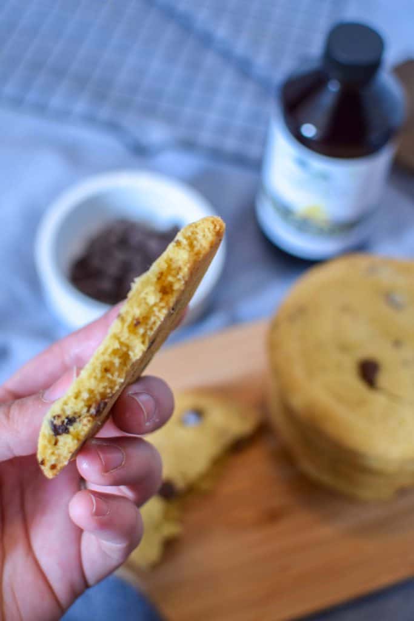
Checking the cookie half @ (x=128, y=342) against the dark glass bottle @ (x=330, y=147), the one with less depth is the cookie half.
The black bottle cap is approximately 2.7 centimetres in width.
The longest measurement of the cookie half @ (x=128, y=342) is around 9.4 centimetres.
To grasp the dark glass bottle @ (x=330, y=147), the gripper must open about 5.8 centimetres.
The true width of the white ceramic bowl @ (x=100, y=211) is 9.1 centimetres.
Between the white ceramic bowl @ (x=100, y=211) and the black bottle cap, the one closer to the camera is the black bottle cap.
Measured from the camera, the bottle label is 46.7 centimetres away.
